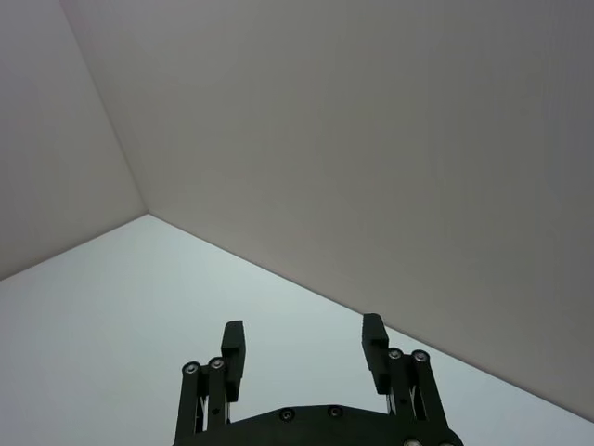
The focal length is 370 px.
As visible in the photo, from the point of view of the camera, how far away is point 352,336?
0.42m

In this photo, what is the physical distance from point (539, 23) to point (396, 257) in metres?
0.23

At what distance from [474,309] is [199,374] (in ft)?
0.93

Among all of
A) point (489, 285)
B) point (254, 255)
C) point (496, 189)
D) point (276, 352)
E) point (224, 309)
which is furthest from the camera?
point (254, 255)

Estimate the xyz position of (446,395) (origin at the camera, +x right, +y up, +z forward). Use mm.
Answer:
(140, -158, 333)

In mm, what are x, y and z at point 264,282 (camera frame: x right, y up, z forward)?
(-45, -86, 539)

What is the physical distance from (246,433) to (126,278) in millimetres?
574

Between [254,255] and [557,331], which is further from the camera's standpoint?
[254,255]

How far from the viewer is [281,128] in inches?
16.22

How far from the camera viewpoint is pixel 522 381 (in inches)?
13.14

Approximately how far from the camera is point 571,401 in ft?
1.01

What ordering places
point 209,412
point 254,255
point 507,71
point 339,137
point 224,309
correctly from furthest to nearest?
point 254,255, point 224,309, point 339,137, point 507,71, point 209,412

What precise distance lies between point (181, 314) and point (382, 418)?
44.9 cm

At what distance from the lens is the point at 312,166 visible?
1.331 ft

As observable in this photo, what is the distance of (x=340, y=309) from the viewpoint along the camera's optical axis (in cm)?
45.8

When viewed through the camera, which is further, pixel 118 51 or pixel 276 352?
pixel 118 51

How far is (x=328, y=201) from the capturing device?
1.366 feet

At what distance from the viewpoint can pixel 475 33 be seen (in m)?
0.23

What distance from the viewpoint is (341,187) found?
39.0 cm

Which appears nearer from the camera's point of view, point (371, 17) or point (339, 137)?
point (371, 17)

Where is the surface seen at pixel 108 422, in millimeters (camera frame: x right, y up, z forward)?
(-202, -215, 392)

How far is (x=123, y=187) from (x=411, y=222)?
2.182ft

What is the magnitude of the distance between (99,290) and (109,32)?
1.374 feet
